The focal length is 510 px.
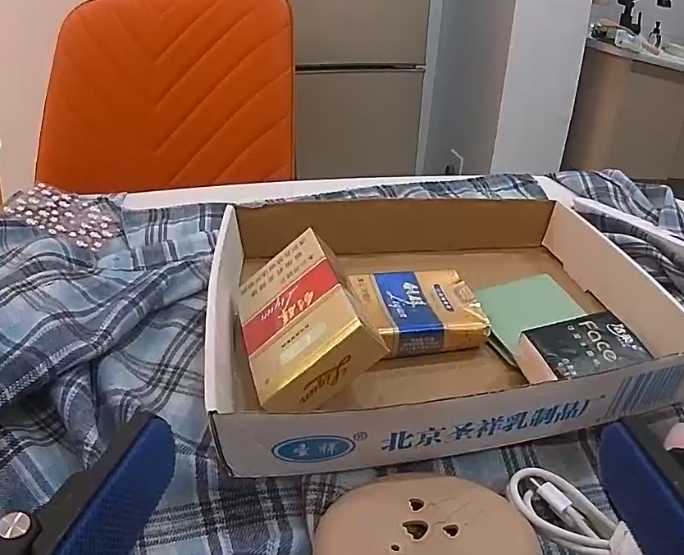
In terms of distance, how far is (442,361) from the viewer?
0.842 ft

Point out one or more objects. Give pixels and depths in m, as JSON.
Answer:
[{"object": "cardboard box", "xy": [453, 429], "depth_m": 0.190}, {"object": "orange chair", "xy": [167, 84], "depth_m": 0.570}]

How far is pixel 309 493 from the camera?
0.619ft

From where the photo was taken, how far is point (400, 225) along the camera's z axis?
1.131 feet

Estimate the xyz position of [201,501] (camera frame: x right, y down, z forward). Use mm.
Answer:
(-60, 93, 191)

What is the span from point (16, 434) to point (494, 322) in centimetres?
25.3

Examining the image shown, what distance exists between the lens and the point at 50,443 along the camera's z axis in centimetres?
19.3

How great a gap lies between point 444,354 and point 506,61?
1.114 m

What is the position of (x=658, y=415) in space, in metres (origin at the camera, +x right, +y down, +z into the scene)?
(0.165, 0.074, 0.220)

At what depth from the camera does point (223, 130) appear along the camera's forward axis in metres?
0.578

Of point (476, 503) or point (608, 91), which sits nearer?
point (476, 503)

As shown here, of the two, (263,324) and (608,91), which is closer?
(263,324)

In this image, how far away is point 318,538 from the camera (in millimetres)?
157

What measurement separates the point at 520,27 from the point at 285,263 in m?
1.127

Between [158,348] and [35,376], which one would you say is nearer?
[35,376]

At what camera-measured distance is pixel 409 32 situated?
3.227 feet

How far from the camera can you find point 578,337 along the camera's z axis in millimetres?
232

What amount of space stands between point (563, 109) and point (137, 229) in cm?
123.2
